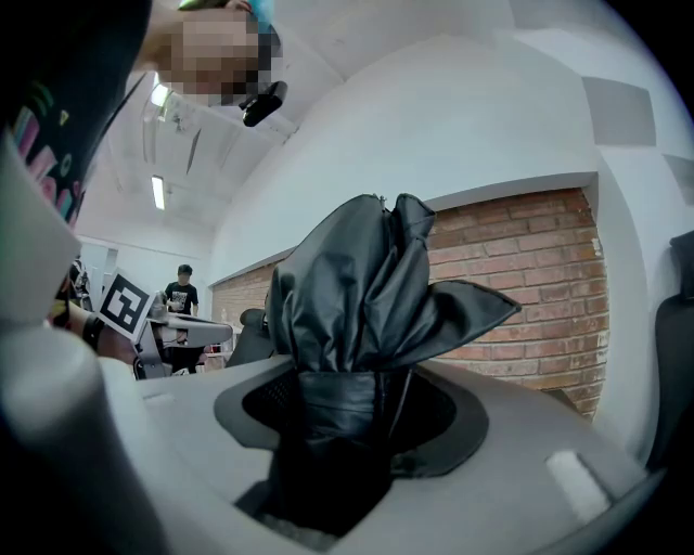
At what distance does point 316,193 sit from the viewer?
2.816 ft

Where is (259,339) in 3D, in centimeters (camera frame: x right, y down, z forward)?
(-63.2, 47.6, 102.7)

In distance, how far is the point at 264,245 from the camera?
120.2cm

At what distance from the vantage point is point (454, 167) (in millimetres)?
420

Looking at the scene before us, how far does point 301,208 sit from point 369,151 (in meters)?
0.497

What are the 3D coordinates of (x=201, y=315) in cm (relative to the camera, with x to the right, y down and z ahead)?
(-352.8, 103.1, 304.3)

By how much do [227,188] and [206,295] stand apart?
2592mm

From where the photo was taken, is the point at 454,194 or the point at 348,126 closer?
the point at 454,194

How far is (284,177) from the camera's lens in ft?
3.932

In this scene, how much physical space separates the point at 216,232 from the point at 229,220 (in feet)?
5.041

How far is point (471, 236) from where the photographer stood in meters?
0.492

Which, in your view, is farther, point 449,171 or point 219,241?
point 219,241

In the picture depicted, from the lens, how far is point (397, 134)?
570 millimetres

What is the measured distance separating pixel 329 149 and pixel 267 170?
45.50 inches

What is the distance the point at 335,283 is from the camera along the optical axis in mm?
82

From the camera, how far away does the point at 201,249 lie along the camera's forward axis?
3.278 meters

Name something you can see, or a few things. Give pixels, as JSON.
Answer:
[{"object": "person", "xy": [179, 293]}, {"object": "umbrella", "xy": [363, 314]}]

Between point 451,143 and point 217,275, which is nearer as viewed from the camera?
point 451,143
